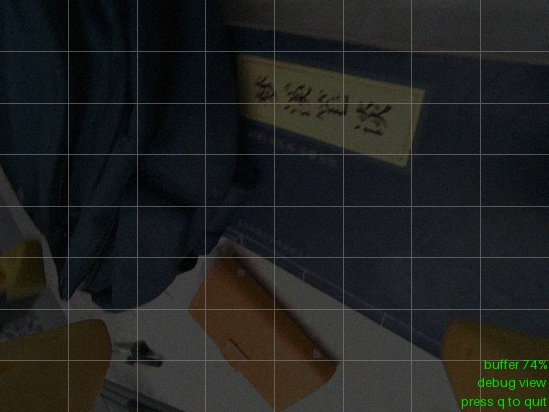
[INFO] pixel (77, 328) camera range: 0.082 m
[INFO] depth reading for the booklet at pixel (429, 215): 0.140 m
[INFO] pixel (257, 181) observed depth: 0.187 m
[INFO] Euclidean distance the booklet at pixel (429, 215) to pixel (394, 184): 0.020 m
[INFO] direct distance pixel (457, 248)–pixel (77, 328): 0.139 m
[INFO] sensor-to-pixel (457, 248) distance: 0.140 m
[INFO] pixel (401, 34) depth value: 0.126 m
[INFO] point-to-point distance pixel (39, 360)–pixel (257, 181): 0.134 m
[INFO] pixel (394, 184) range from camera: 0.141 m
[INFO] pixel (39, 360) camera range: 0.068 m
